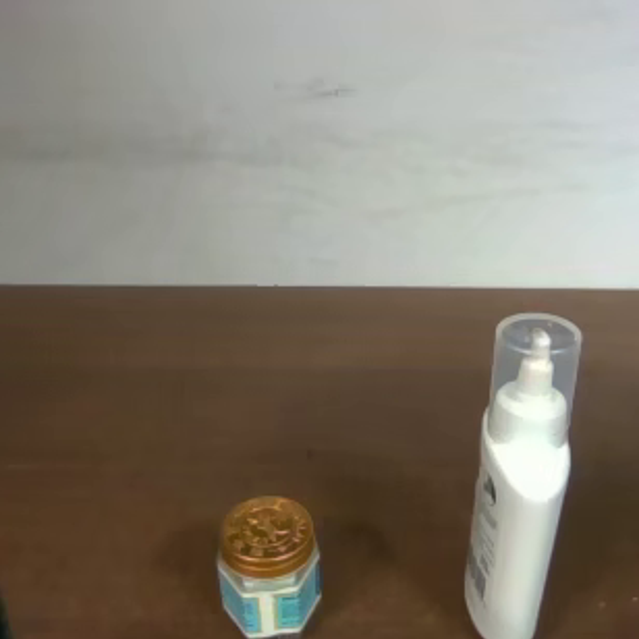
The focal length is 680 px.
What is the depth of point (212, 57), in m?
0.541
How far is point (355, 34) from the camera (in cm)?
52.7
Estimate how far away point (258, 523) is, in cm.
28.1
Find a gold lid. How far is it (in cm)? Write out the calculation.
Pixel: (268, 540)
Edges: (220, 537), (314, 537)
Apparent size = 314 - 220 = 94 px
Real size ≈ 3.8 cm
Depth = focal length * real size / apparent size = 680 * 3.8 / 94 = 27.5 cm
